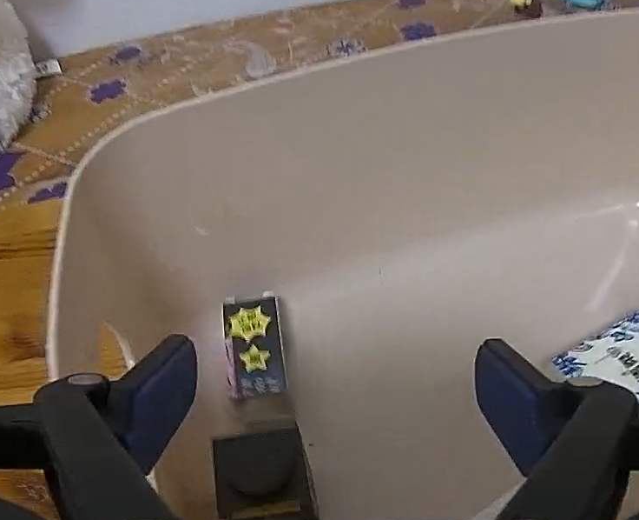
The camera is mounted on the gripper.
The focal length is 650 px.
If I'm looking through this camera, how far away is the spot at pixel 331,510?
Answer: Approx. 0.241 m.
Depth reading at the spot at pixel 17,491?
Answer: Approx. 0.242 m.
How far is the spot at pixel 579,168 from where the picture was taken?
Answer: Approx. 0.310 m.
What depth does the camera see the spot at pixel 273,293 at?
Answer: Approx. 0.301 m.
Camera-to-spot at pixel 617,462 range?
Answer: Approx. 0.078 m.
